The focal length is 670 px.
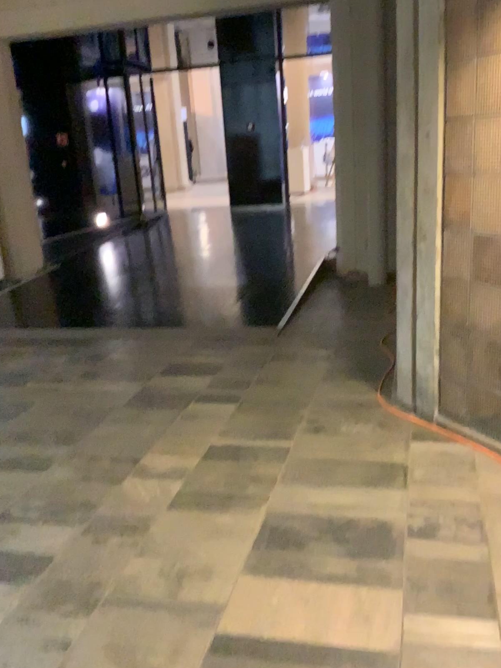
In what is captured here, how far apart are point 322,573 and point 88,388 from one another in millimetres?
2496

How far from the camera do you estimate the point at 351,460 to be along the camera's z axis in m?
3.30

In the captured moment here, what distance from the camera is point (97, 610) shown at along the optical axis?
231cm

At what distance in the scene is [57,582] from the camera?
249cm

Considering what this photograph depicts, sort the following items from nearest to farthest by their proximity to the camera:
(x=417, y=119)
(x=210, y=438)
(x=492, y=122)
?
(x=492, y=122), (x=417, y=119), (x=210, y=438)

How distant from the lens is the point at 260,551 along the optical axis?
2582 millimetres

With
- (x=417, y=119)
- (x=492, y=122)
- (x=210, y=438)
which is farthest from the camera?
(x=210, y=438)

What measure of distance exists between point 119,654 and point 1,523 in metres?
1.05

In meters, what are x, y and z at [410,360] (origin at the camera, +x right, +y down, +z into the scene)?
(0.90, 0.15, 3.71)

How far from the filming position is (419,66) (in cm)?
324

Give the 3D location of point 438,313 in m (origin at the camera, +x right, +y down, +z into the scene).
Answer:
(0.96, -0.10, 3.38)

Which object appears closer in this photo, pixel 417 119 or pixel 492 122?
pixel 492 122

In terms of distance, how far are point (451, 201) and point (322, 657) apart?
219 cm

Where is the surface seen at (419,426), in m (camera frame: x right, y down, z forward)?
(0.90, 0.49, 3.53)

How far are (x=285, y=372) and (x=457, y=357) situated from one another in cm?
154

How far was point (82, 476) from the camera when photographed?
3303 mm

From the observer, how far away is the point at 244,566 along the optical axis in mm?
2490

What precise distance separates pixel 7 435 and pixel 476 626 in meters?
2.78

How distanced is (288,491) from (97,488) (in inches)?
35.8

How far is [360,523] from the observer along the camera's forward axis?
2753 mm

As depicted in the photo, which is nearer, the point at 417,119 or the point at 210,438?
the point at 417,119

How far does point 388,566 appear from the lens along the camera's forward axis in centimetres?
245
